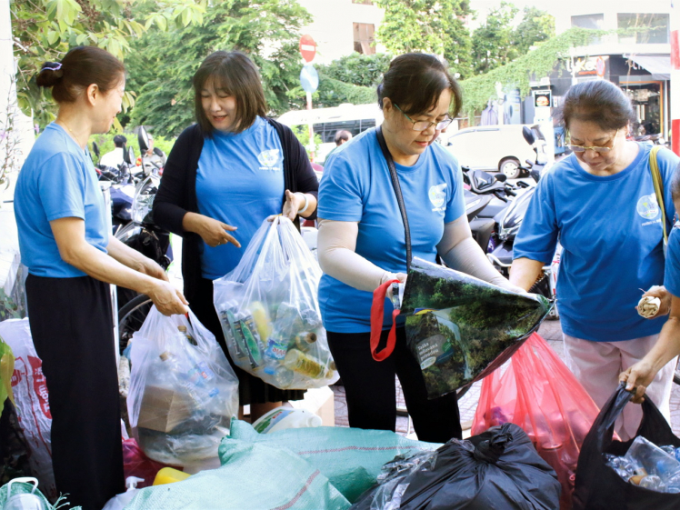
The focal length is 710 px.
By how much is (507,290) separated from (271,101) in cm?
2688

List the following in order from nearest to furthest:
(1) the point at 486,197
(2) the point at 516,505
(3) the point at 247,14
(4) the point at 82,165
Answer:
(2) the point at 516,505, (4) the point at 82,165, (1) the point at 486,197, (3) the point at 247,14

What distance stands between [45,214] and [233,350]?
3.20 feet

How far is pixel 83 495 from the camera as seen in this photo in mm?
2279

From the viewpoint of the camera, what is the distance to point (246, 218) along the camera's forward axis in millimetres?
2996

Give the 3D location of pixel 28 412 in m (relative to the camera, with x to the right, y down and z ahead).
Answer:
(-1.21, 0.61, 2.82)

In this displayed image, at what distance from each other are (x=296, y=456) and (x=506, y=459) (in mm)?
624

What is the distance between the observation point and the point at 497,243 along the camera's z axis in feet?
19.2

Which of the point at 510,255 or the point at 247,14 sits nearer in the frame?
the point at 510,255

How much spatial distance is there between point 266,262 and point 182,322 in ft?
1.32

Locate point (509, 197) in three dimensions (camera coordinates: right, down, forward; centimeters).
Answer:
(157, -53, 656)

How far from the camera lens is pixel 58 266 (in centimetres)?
220

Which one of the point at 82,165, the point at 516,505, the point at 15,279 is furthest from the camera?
the point at 15,279

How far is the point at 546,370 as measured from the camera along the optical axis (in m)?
2.13

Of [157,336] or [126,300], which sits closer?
[157,336]

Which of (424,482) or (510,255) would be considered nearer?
(424,482)

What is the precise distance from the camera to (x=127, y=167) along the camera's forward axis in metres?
7.07

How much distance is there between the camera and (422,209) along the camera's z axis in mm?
2180

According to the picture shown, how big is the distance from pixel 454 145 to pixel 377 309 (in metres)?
19.3

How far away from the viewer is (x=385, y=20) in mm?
33042

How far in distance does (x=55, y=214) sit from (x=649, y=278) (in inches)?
73.8

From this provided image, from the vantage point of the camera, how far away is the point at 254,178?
3.00 metres

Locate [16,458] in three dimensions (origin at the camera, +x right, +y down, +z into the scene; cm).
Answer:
(-125, 79, 280)
